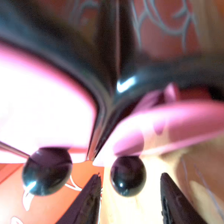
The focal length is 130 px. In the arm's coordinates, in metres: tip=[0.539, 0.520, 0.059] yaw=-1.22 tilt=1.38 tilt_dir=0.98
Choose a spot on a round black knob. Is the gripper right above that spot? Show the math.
Round black knob: pixel (127, 175)
Where the gripper would land: (131, 181)
Error right in the image ≈ 0.016 m, after correcting for the viewing angle (in raw pixels, the point is left of the landing spot)
Error up in the image ≈ 0.004 m
Image right, in the arm's axes = (cos(yaw), sin(yaw)) = (cos(-1.22), sin(-1.22)) = (0.344, -0.939)
Image up, in the arm's axes = (-sin(yaw), cos(yaw)) = (0.939, 0.344)
Move = error right × image right + error up × image up = 0.016 × (0.344, -0.939) + 0.004 × (0.939, 0.344) = (0.009, -0.014) m
Target = tip + move = (0.539, 0.520) + (0.009, -0.014) = (0.548, 0.506) m
Length of the move = √(0.009² + (-0.014)²) = 0.017 m
Lined up (within 0.02 m)? 0.017 < 0.02, so yes
